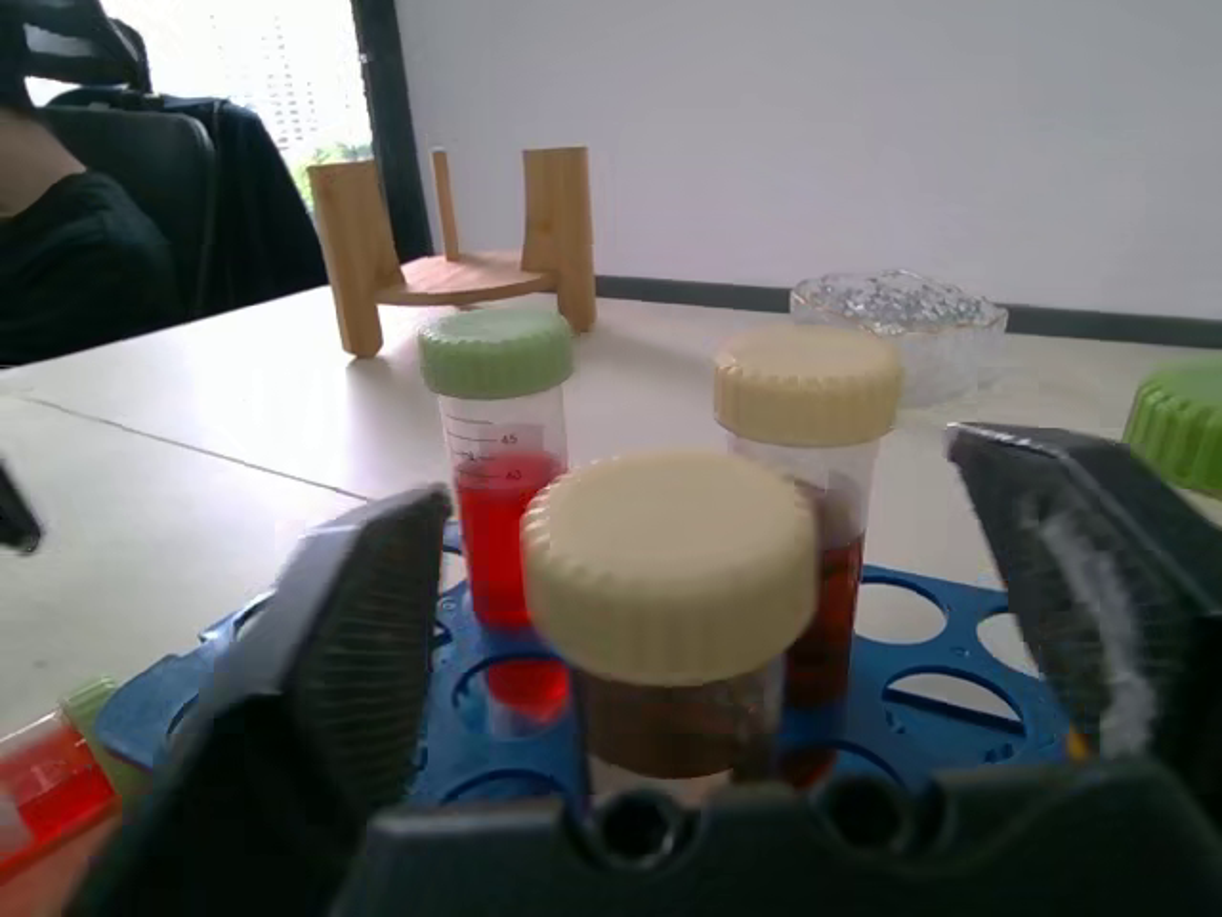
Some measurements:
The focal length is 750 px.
Input: Can you estimate how wide the cream cap at (x=669, y=562) actually is, in mm?
Output: 32 mm
